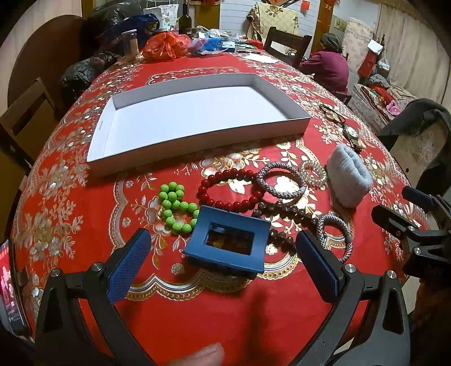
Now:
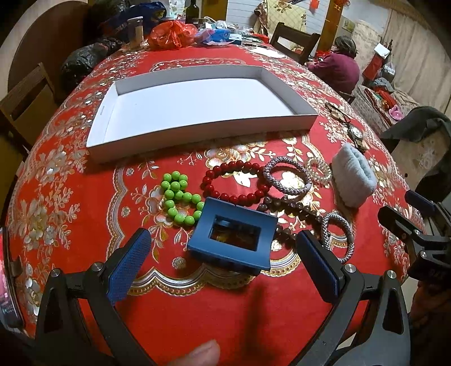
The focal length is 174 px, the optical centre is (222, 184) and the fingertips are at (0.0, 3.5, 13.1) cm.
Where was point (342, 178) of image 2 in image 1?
[337, 179]
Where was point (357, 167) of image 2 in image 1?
[351, 167]
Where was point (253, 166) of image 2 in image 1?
[247, 173]
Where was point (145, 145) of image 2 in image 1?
[143, 157]
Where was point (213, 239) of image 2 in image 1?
[209, 245]
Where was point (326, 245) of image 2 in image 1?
[323, 247]
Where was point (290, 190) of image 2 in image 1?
[283, 194]
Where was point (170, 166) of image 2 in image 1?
[167, 177]
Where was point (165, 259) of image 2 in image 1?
[164, 265]
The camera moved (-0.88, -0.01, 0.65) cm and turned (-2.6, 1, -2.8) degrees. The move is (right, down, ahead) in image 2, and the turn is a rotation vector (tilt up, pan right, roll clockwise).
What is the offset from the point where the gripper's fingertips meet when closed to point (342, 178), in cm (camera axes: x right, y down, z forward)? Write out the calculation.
Same point in image 1: (337, 179)
Lens distortion: too large to triangulate
Depth by eye ~ 18.3 cm
Right of the camera ~ 15.3 cm
Down from the camera ~ -0.8 cm
Offset = (right, down, depth) - fingertips = (15.3, -0.8, 18.3) - (0.0, 3.5, 13.1) = (15.3, -4.3, 5.2) cm
Would the fingertips close on that exact spot? no
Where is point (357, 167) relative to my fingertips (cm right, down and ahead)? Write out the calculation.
Same point in image 1: (351, 167)
Lens distortion: too large to triangulate
Depth by eye ~ 16.1 cm
Right of the camera ~ 16.1 cm
Down from the camera ~ -2.0 cm
Offset = (right, down, depth) - fingertips = (16.1, -2.0, 16.1) - (0.0, 3.5, 13.1) = (16.1, -5.5, 3.0) cm
Would the fingertips close on that exact spot? no
